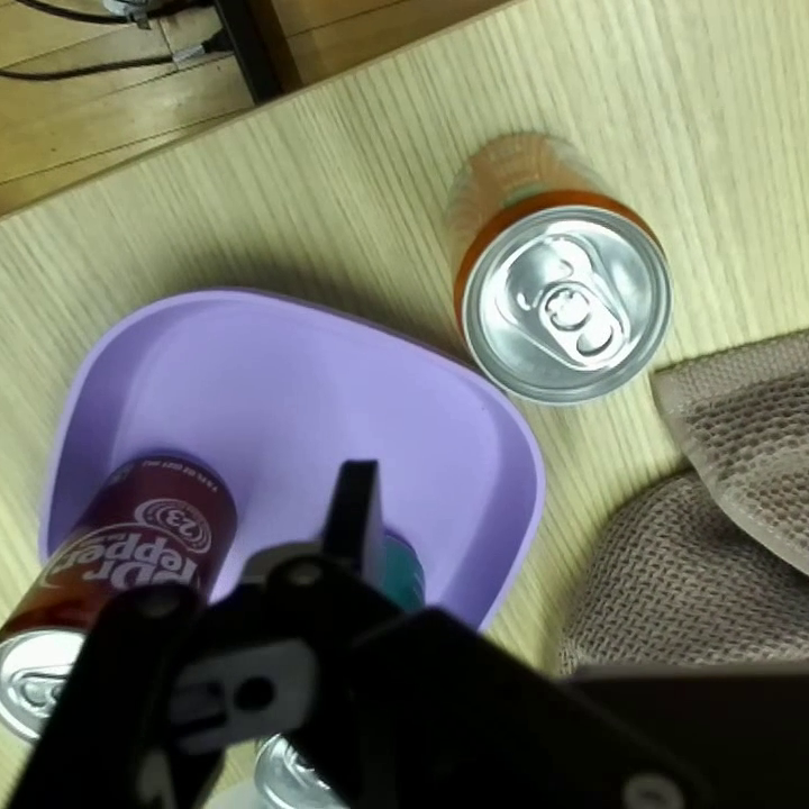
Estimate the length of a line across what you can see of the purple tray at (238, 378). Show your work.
Actual size ≈ 18.2 cm
Opposite edges: (66, 405), (538, 518)
Size in pixels = √((538 - 66)² + (518 - 405)²) = 485 px
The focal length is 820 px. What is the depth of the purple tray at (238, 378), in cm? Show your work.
Distance from the camera = focal length × actual size / size in pixels = 820 × 18.2 / 485 = 30.8 cm
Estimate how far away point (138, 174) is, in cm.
29.2
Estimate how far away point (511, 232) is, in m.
0.200
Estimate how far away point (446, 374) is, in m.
0.325
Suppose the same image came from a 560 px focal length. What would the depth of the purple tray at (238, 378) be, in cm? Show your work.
Distance from the camera = focal length × actual size / size in pixels = 560 × 18.2 / 485 = 21.0 cm
